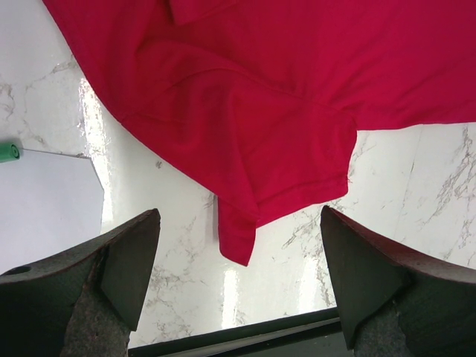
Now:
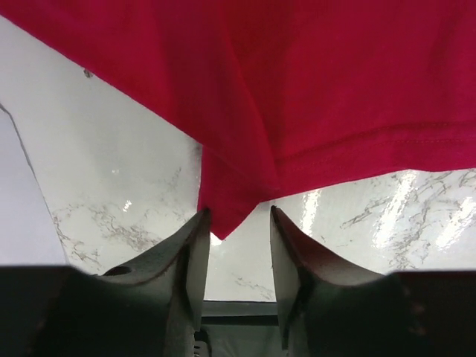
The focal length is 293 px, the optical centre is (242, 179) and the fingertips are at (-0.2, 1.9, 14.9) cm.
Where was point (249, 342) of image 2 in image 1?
out of view
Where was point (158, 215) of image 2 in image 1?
[175, 254]
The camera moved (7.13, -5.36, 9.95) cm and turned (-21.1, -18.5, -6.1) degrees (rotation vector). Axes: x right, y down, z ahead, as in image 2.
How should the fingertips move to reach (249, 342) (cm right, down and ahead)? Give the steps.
Same point in image 1: out of view, so can't triangulate
Depth ~ 26.6 cm
Right of the camera ~ 0.7 cm
Down from the camera ~ 15.0 cm
From the fingertips = (right, down, depth) - fingertips = (0.7, 15.0, 26.6) - (-0.2, 1.9, 14.9) = (0.9, 13.1, 11.7) cm
Would closing now pinch that exact spot? no
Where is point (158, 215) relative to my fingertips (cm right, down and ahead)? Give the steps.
Same point in image 1: (175, 254)
Lens distortion: small
Corrected for the turn = (175, 254) rotated by (21.1, 18.5, 6.1) degrees = (271, 141)
Disparity in x = 271 - 158 = 113 px
Pixels from centre = 271 - 242 = 29 px
Depth = (focal length * move right - pixels from centre * move ahead) / disparity = (293 * 7.13 - 29 * 9.95) / 113 = (2089.09 - 288.55) / 113 = 1800.54 / 113 = 15.9 cm
Right of the camera = (x - centre x) * depth / focal length = (158 - 242) * 15.9 / 293 = -4.6 cm
Down from the camera = (y - centre y) * depth / focal length = (215 - 179) * 15.9 / 293 = 2.0 cm
From the fingertips = (right, down, depth) - fingertips = (-4.6, 2.0, 15.9) - (-0.2, 1.9, 14.9) = (-4.4, 0.1, 1.0) cm
Would closing now pinch that exact spot? maybe
